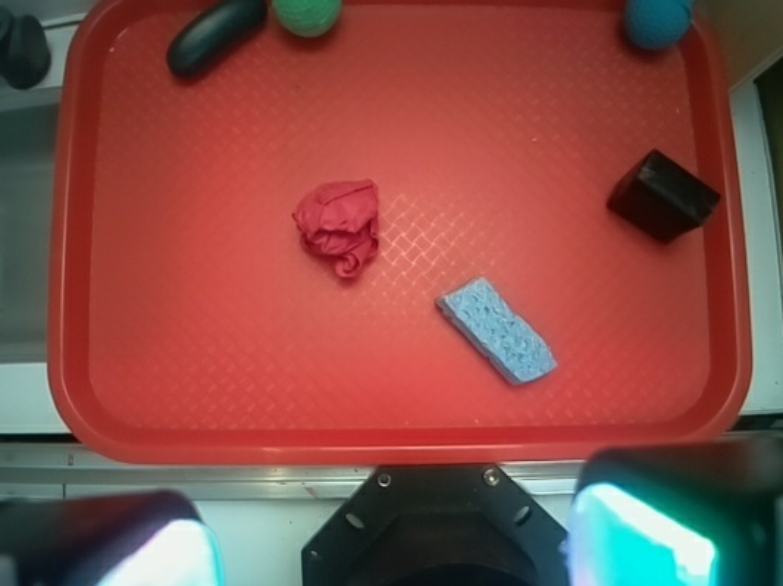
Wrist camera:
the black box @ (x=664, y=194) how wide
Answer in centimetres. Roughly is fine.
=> 5
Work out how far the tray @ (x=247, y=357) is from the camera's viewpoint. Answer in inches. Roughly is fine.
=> 11
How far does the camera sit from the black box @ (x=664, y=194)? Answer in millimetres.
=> 254
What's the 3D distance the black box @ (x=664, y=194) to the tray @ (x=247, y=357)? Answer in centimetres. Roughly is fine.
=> 25
